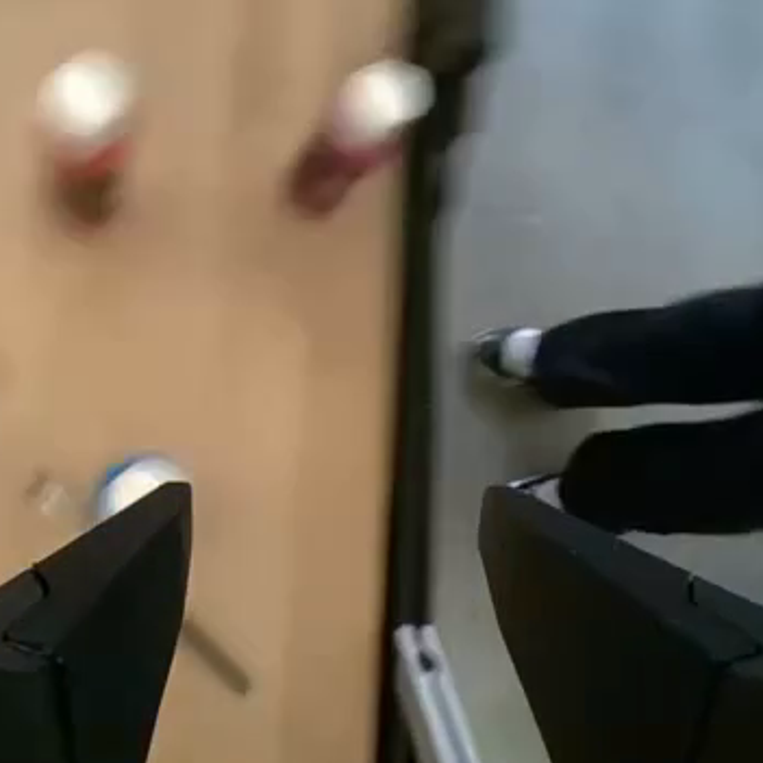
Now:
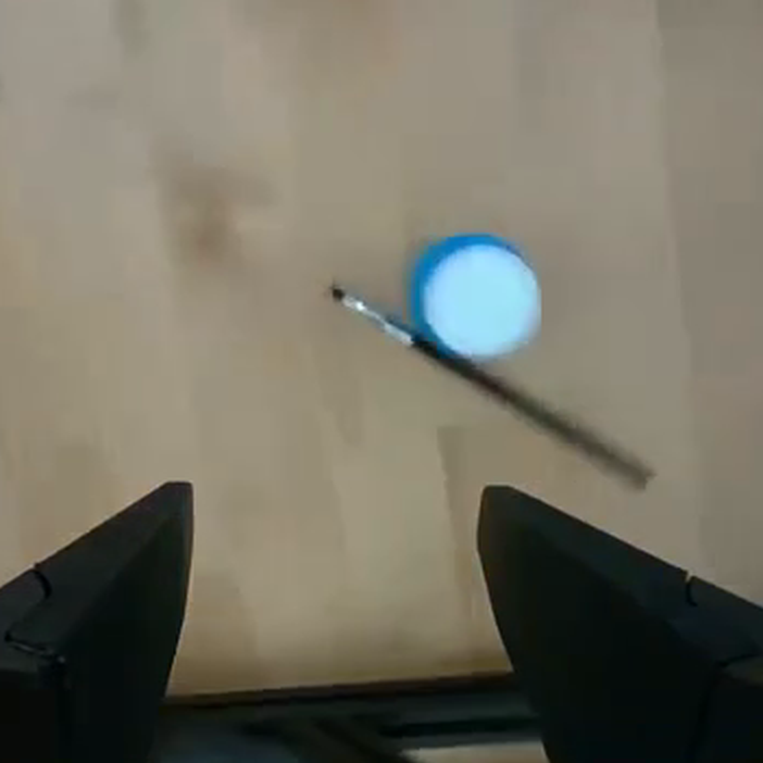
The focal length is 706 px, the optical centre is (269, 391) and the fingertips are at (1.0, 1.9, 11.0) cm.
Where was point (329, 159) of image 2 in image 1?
[61, 371]
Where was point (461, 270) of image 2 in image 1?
[137, 472]
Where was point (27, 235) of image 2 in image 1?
out of view
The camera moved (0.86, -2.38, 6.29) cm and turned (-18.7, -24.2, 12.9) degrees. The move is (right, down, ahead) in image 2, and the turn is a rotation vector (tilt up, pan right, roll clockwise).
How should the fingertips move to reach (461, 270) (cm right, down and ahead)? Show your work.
In image 1: (137, 472)
Lens distortion: small
Corrected for the turn = (137, 472) rotated by (18.7, 24.2, -12.9) degrees = (435, 230)
Shift in y = 230 - 270 = -40 px
Pixels from centre = 230 - 391 = -161 px
Depth = (focal length * move down - pixels from centre * move ahead) / shift = (706 * (-2.38) - (-161) * 6.29) / (-40) = (-1680.28 - (-1012.69)) / (-40) = -667.59 / (-40) = 16.7 cm
Right of the camera = (x - centre x) * depth / focal length = (461 - 269) * 16.7 / 706 = 4.5 cm
Down from the camera = (y - centre y) * depth / focal length = (270 - 391) * 16.7 / 706 = -2.9 cm
From the fingertips = (right, down, depth) - fingertips = (4.5, -2.9, 16.7) - (1.0, 1.9, 11.0) = (3.5, -4.8, 5.7) cm
Between the fingers? no
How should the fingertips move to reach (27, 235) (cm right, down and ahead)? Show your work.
In image 1: out of view, so can't triangulate
Estimated depth ~ 29.1 cm
Right of the camera = (x - centre x) * depth / focal length = (27 - 269) * 29.1 / 706 = -10.0 cm
Down from the camera = (y - centre y) * depth / focal length = (235 - 391) * 29.1 / 706 = -6.4 cm
From the fingertips = (right, down, depth) - fingertips = (-10.0, -6.4, 29.1) - (1.0, 1.9, 11.0) = (-11.0, -8.3, 18.1) cm
Between the fingers? no
